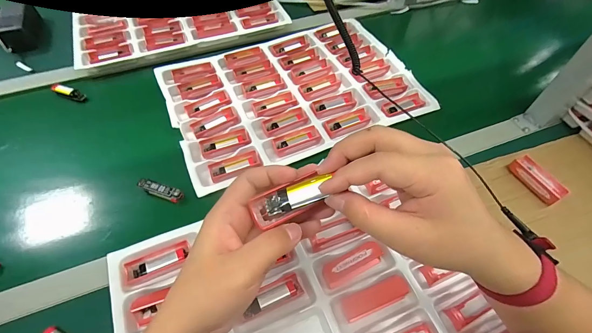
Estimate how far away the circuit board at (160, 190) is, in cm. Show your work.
Endpoints: (137, 182), (182, 198)
Physical size: about 7.2 cm
Size in pixels = sqrt((182 - 137)^2 + (198 - 182)^2) = 48 px
Focal length: about 310 px
Distance = focal length * physical size / size in pixels = 310 * 7.2 / 48 = 46.5 cm
